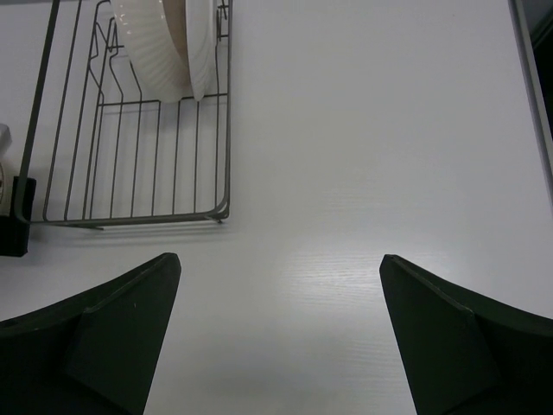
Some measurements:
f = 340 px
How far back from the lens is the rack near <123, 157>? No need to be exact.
51 cm
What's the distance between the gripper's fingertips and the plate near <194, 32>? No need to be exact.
32 cm
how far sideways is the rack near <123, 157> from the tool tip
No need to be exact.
left: 23 cm
